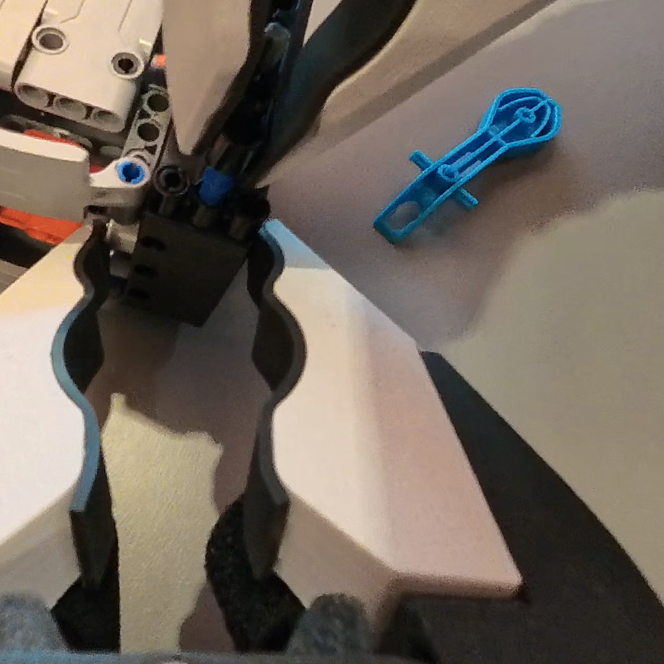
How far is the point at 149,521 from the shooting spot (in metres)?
0.160

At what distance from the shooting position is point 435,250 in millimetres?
225

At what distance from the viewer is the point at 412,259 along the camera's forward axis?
22.1 cm

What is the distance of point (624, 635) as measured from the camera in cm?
6.9

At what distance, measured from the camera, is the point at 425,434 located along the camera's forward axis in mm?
85
